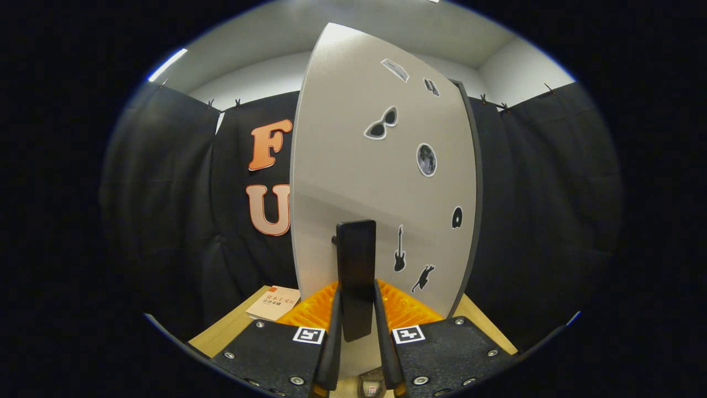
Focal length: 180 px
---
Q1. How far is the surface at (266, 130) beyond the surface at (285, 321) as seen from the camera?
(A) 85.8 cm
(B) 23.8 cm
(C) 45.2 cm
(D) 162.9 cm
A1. (A)

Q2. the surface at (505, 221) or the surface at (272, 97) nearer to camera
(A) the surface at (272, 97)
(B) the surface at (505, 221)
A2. (B)

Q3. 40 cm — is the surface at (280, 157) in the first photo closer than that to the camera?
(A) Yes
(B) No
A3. (B)

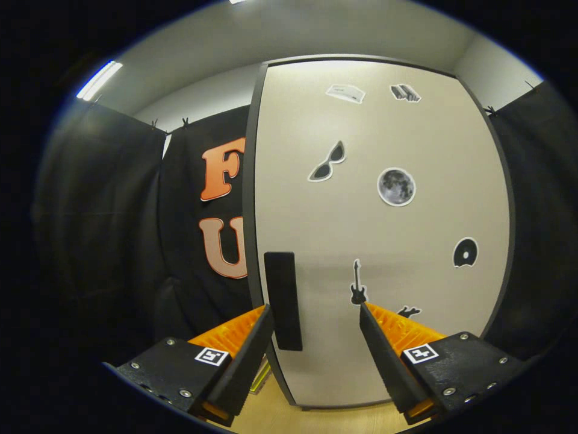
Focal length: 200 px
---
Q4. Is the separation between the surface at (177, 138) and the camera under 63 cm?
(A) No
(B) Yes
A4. (A)

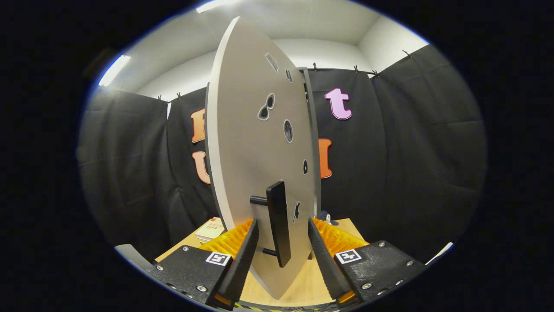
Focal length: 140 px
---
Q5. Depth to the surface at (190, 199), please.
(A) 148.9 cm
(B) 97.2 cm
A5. (B)

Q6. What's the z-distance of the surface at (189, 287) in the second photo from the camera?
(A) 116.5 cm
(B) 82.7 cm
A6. (B)

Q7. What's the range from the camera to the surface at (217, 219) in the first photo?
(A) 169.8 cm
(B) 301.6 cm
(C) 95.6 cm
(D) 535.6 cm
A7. (C)

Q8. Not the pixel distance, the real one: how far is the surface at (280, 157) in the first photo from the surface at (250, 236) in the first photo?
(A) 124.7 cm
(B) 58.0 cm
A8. (B)

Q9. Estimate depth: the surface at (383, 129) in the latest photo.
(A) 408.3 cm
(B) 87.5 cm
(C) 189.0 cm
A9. (B)

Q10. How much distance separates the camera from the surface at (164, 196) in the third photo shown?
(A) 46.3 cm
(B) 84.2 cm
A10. (B)

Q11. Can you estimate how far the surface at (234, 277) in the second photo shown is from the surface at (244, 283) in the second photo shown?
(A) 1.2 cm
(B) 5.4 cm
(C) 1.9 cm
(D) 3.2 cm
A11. (B)

